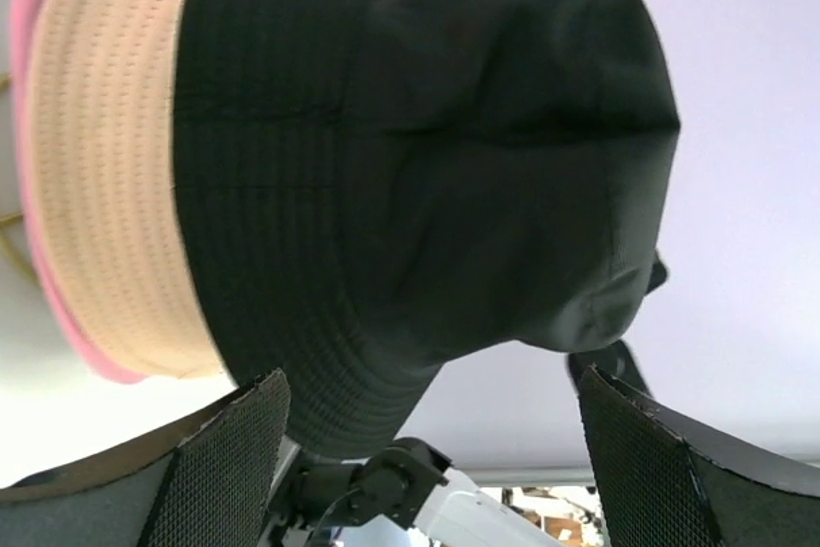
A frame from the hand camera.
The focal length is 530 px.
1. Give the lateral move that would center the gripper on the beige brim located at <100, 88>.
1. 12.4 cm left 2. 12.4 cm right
1
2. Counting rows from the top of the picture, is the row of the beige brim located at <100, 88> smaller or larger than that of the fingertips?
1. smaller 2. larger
1
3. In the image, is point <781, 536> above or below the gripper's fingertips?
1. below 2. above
1
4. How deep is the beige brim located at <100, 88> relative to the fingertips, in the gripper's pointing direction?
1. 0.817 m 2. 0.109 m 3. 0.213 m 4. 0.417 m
2
